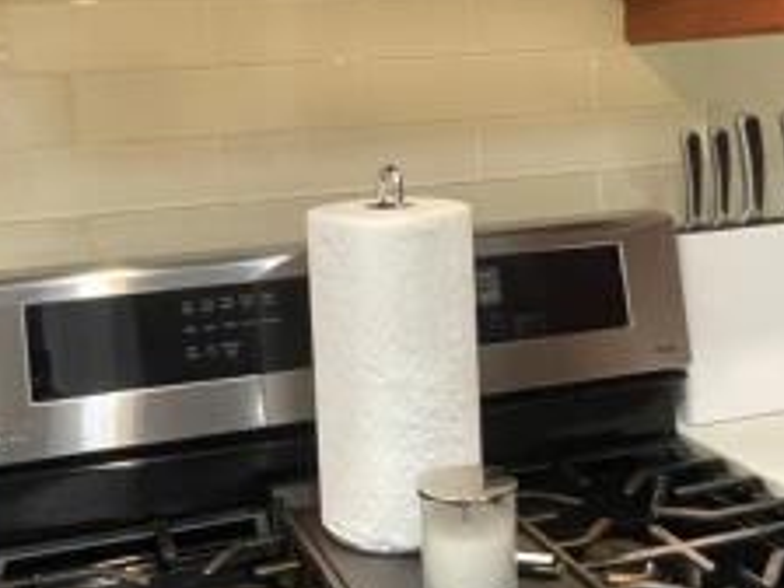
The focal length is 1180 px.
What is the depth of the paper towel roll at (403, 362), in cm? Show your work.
Edge pixels: (386, 169), (400, 554)
Actual size ≈ 31.8 cm
Size in the image = sqrt((400 - 386)^2 + (554 - 169)^2) = 385 px
Depth = focal length * actual size / size in the image = 1180 * 31.8 / 385 = 97.5 cm
